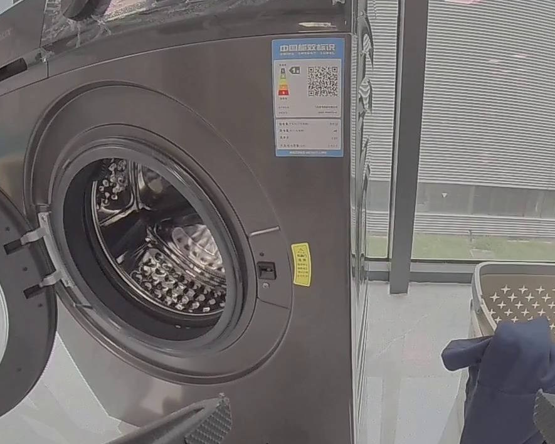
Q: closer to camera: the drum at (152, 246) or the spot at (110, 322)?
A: The spot at (110, 322).
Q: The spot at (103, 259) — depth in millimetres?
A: Approx. 567 mm.
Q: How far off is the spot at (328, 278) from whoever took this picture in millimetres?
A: Approx. 362 mm.
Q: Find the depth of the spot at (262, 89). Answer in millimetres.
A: Approx. 303 mm.
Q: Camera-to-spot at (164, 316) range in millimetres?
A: Approx. 568 mm.
